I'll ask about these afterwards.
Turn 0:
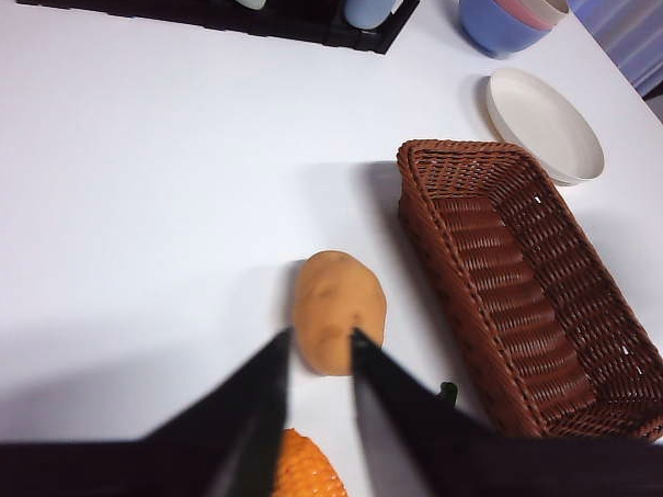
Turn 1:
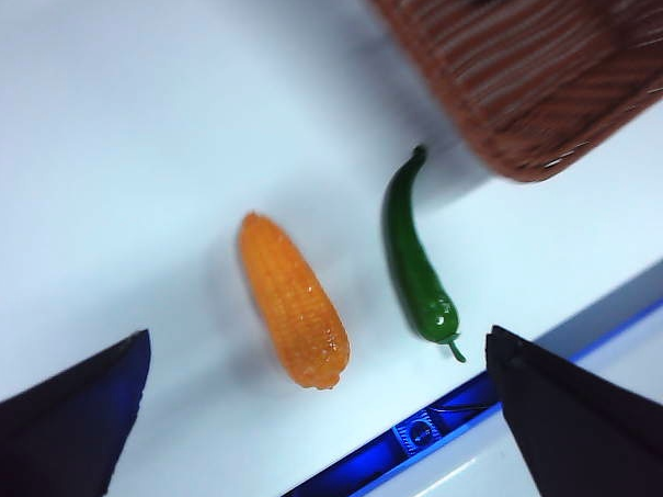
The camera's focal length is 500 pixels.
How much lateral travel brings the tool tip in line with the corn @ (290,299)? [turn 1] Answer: Left: 1.9 cm.
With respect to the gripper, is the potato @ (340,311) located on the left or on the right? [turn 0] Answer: Right.
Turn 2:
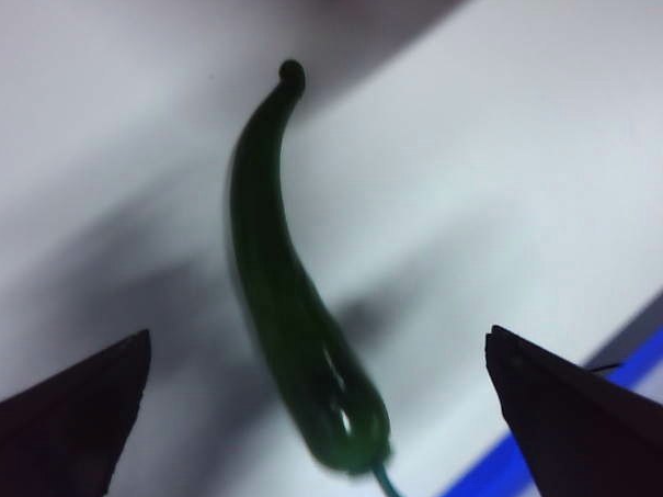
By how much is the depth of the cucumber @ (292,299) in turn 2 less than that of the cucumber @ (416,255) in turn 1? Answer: 18.3 cm.
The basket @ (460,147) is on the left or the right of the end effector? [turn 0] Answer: Right.
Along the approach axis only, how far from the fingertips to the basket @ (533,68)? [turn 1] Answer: Roughly 30.9 cm.
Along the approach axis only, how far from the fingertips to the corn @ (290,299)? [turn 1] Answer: Roughly 17.5 cm.
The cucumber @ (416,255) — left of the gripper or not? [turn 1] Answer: No.
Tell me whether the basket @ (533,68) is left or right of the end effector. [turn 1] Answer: Right.
